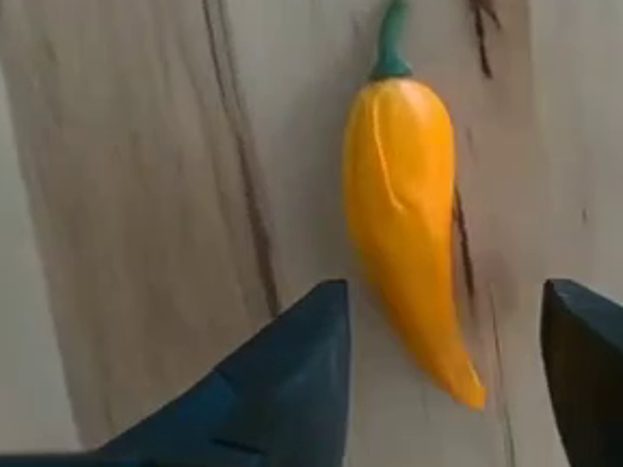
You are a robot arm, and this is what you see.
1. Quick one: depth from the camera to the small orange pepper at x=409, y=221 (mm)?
Approx. 104 mm
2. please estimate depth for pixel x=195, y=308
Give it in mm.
Approx. 126 mm
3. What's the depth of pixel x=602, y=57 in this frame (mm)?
Approx. 101 mm
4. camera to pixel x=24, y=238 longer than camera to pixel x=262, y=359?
Yes
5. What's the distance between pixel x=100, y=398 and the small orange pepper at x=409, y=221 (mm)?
Approx. 69 mm
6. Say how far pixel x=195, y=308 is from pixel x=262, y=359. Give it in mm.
Approx. 51 mm
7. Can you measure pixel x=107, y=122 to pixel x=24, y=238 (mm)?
Approx. 27 mm
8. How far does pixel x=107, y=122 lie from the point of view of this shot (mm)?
Approx. 121 mm
